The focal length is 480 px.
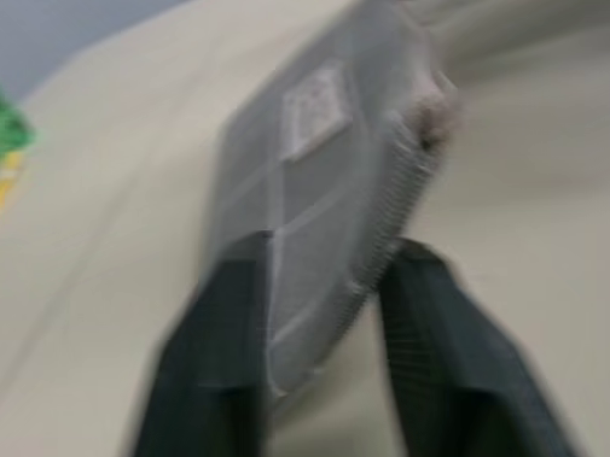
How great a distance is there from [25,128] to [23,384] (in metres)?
0.410

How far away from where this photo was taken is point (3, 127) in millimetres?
493

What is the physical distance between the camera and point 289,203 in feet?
0.432

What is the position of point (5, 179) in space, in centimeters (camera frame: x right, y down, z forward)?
(-27.8, -4.6, 42.8)

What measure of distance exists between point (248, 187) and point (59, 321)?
0.429ft

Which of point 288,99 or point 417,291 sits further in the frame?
point 288,99

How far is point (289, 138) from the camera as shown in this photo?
6.28 inches

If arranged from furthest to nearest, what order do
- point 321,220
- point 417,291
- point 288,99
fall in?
point 288,99, point 321,220, point 417,291

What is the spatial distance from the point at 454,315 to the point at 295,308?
0.093 feet

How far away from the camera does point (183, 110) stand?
1.223 ft

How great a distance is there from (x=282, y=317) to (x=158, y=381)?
0.091 ft

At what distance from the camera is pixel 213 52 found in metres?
0.455

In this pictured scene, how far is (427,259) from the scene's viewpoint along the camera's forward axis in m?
0.077

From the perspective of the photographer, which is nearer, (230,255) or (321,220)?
(230,255)

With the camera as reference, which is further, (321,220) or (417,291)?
(321,220)

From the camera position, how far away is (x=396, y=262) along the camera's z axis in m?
0.077

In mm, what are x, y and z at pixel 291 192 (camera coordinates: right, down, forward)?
(-4, -10, 135)

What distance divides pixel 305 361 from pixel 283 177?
72 mm

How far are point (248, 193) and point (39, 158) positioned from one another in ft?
1.247

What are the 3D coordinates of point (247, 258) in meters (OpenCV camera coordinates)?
(-0.009, 0.005, 0.078)

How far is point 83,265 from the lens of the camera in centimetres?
25.8

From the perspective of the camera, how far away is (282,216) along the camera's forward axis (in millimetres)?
131

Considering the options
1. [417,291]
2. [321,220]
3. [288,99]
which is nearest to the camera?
[417,291]
